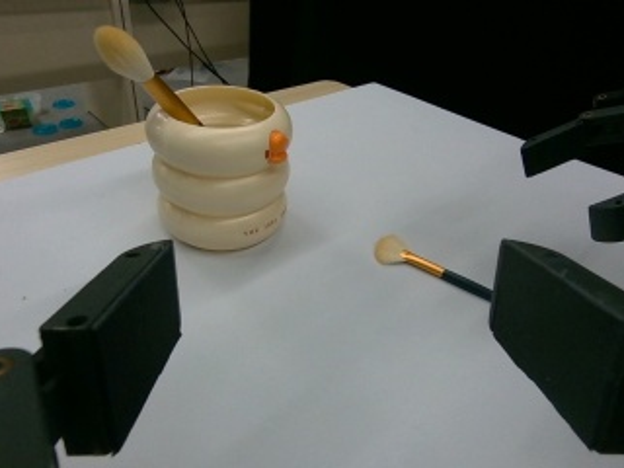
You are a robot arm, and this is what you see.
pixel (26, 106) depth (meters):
1.885
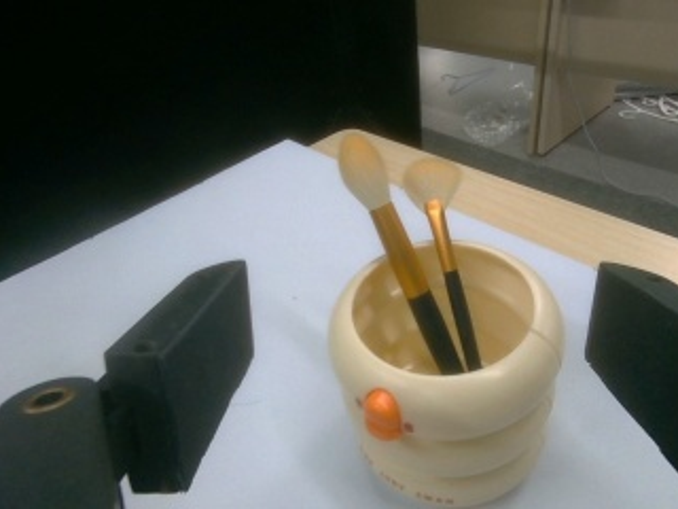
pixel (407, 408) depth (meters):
0.167
